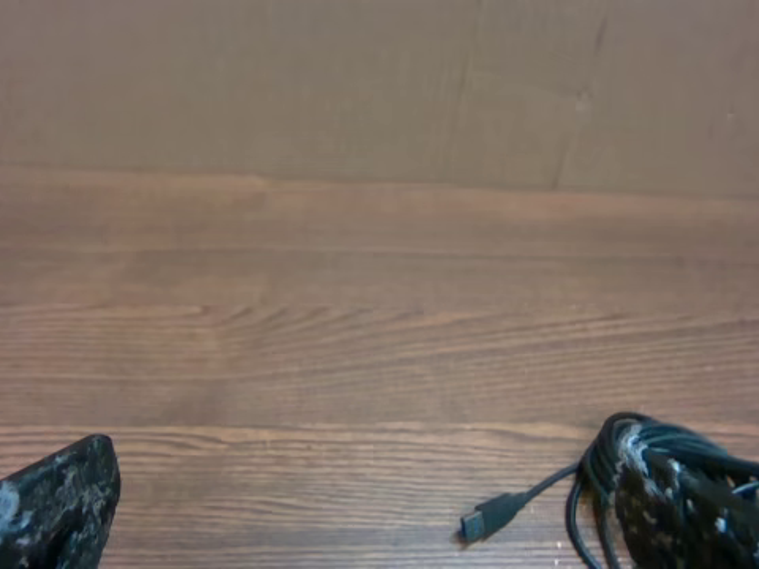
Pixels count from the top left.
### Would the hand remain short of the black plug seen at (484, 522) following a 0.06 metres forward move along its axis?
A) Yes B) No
A)

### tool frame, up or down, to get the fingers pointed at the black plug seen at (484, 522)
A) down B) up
A)

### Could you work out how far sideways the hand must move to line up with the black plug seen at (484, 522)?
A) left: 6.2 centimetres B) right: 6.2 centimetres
B)

